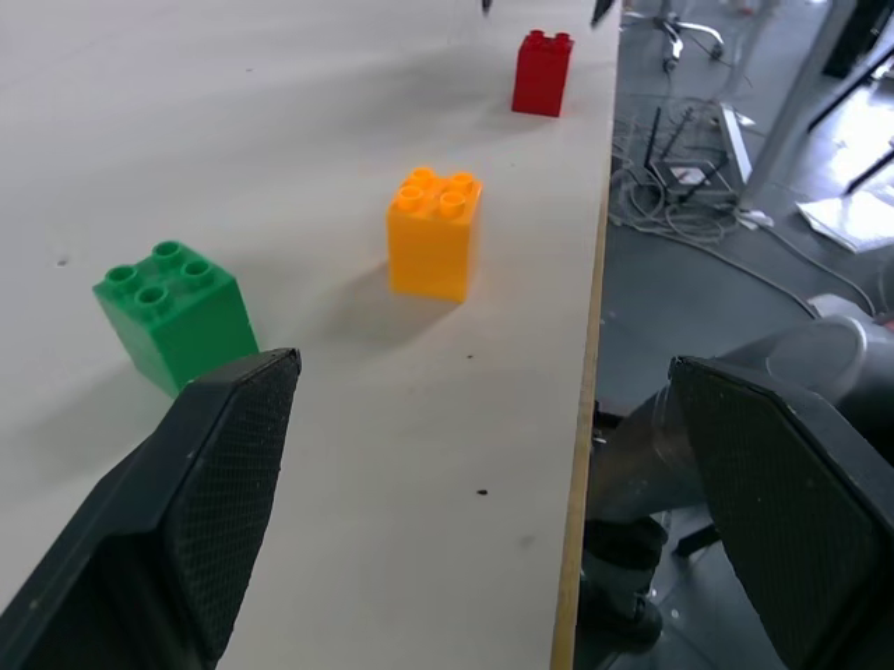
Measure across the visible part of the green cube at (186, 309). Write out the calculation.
Real span: about 4.4 cm
Edges: (123, 344), (237, 281)
Span in pixels = sqrt((237 - 123)^2 + (344 - 281)^2) = 130 px
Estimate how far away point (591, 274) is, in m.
0.225
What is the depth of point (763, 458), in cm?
7.5
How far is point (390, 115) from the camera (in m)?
0.337
